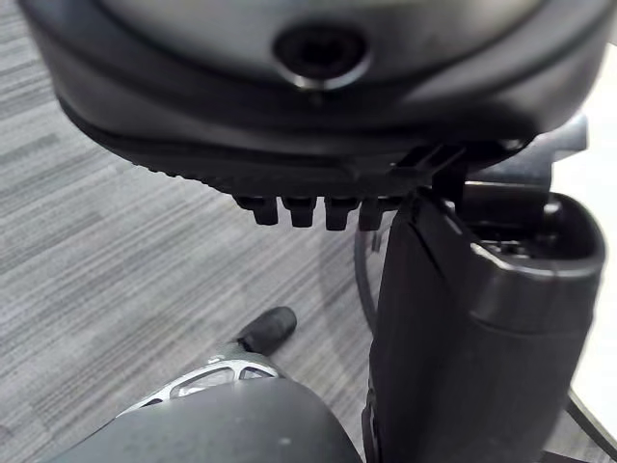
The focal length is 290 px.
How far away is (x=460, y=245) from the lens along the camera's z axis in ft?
0.16

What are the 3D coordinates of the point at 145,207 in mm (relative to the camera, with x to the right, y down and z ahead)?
(-363, -82, 592)

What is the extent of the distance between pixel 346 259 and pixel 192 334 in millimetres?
357

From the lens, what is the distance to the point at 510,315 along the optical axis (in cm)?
4.5

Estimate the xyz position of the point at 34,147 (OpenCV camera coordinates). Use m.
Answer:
(-0.585, -0.206, 0.576)

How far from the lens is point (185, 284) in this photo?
572 millimetres

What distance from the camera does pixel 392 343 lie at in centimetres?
6.9

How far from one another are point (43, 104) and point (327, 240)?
68.1 cm

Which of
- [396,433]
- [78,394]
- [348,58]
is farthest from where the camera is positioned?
[78,394]

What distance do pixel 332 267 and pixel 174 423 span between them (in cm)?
57.7

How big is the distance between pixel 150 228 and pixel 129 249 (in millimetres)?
56

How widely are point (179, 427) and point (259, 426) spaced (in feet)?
0.08

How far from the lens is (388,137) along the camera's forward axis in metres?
0.05

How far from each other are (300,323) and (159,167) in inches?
22.57

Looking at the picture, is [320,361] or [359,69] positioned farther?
[320,361]

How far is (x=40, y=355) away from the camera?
486mm

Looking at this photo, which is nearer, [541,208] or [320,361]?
[541,208]

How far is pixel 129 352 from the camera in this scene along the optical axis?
0.52m

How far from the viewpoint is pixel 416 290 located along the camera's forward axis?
0.200ft

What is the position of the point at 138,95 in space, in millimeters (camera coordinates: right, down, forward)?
(-30, -25, 46)

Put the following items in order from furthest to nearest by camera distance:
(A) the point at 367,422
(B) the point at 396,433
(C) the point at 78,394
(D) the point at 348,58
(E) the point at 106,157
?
(E) the point at 106,157 → (C) the point at 78,394 → (A) the point at 367,422 → (B) the point at 396,433 → (D) the point at 348,58

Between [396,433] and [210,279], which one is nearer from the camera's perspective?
[396,433]

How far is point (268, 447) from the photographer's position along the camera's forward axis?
0.237 feet
